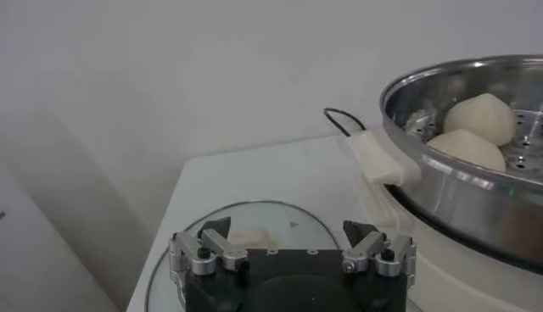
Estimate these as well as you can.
(1) distance from the surface at 419,69 to the surface at 88,195? [m] No need to be exact.
Solution: roughly 0.79 m
(2) How far is the surface at 29,126 from the surface at 501,290? [m] No need to be exact.
Solution: Close to 0.85 m.
(3) Distance of the surface at 436,13 from the lens? [m] No need to be exact.
Solution: I'd say 0.56 m.
